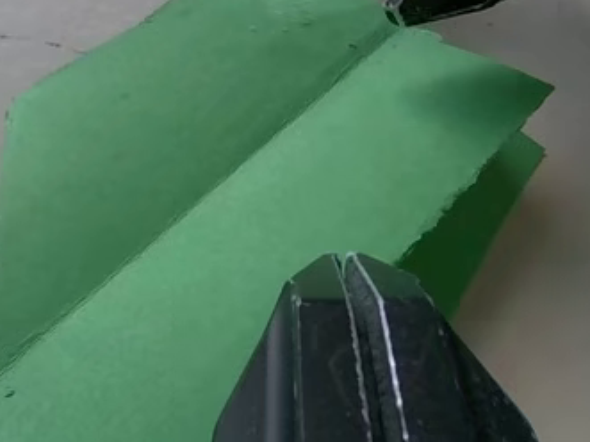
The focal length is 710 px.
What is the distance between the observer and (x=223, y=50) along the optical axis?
14.5 centimetres

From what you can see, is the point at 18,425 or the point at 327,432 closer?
the point at 327,432

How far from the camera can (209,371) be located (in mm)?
95

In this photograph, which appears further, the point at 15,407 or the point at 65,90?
the point at 65,90

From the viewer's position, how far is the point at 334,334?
0.070 metres

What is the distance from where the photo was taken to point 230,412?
68mm

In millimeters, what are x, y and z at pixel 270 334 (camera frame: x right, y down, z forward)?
(-3, 12, 77)

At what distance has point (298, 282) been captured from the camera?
0.086m

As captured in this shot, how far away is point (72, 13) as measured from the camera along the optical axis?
0.163 m

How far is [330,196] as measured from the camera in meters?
0.119

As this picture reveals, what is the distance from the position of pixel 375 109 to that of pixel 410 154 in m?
0.013

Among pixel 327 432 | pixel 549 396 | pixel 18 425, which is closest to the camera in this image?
pixel 327 432

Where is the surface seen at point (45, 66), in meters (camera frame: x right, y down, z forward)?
(-0.054, -0.033, 0.151)

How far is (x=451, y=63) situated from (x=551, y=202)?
3.5 centimetres

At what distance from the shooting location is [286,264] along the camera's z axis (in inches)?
4.29

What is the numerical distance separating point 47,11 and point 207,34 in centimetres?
4.2

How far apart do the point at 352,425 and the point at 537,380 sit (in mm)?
70

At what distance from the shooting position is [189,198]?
122 millimetres

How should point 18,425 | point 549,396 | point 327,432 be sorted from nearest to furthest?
point 327,432 → point 18,425 → point 549,396

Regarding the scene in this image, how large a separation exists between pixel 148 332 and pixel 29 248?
30 mm

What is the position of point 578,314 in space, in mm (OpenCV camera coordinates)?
(52, 17, 129)

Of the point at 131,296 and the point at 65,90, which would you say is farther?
the point at 65,90
